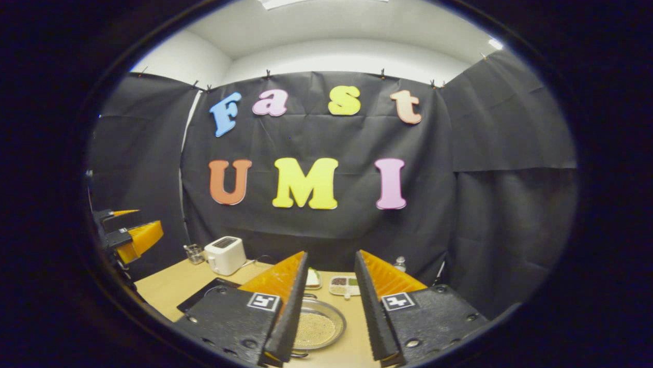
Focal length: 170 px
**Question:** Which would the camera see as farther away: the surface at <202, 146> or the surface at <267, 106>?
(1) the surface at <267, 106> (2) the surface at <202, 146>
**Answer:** (1) the surface at <267, 106>

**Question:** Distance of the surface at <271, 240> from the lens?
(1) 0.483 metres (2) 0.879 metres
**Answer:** (2) 0.879 metres

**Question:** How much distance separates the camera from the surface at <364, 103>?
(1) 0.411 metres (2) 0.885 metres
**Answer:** (2) 0.885 metres

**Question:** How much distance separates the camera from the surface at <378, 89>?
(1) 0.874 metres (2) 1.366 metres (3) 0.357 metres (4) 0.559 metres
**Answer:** (1) 0.874 metres

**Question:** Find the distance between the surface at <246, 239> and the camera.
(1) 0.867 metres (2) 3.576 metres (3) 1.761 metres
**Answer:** (1) 0.867 metres

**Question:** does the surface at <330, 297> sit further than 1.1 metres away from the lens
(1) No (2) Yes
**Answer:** (1) No

